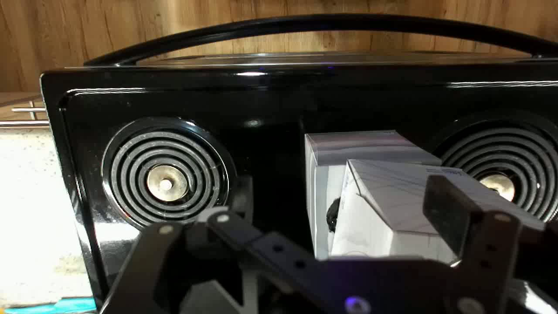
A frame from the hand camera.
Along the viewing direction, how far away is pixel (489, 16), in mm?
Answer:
1209
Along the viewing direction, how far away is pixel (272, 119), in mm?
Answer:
418
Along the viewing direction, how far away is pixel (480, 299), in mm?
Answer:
70
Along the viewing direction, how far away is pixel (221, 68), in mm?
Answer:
397
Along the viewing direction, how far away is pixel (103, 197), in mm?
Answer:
455
